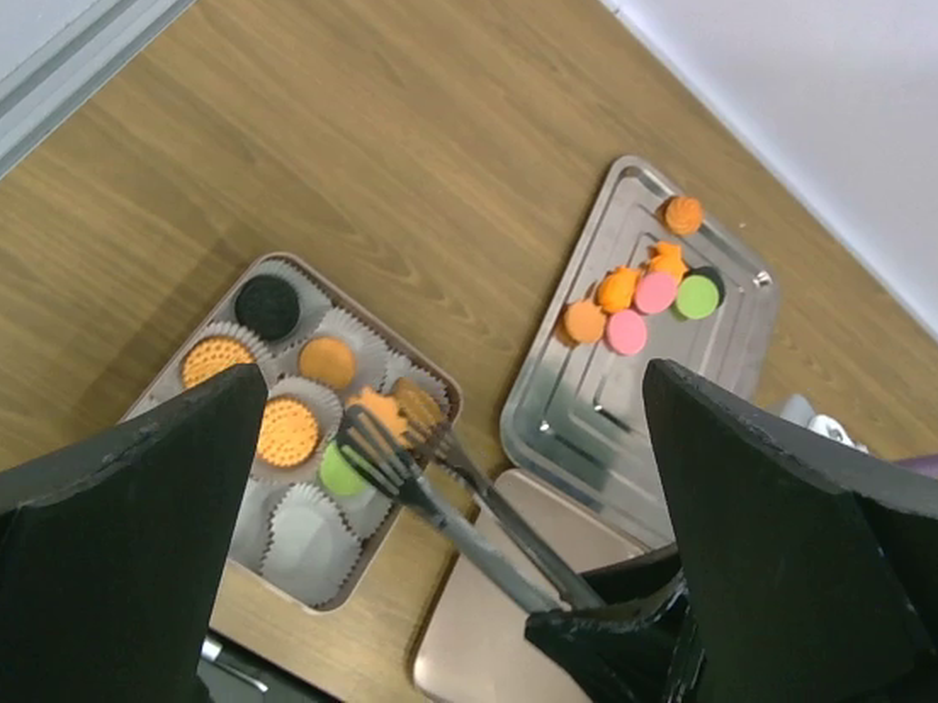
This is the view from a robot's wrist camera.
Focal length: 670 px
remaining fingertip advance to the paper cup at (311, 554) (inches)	2.9
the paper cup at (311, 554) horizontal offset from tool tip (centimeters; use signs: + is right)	-9.9
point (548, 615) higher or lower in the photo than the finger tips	lower
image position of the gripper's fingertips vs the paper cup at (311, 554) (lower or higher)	higher
